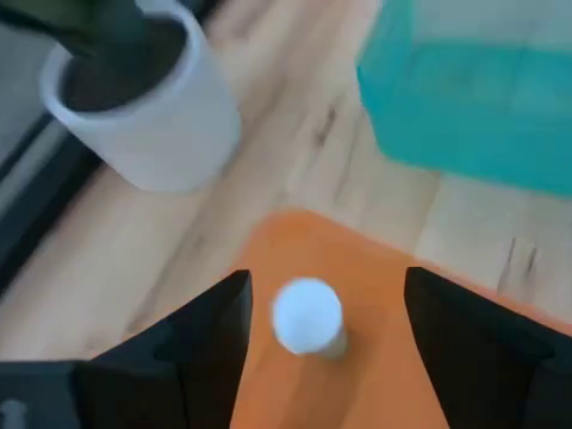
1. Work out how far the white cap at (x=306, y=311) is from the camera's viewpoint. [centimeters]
I'd estimate 14.2 cm.
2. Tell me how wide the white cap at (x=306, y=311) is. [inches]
Probably around 1.0 in.
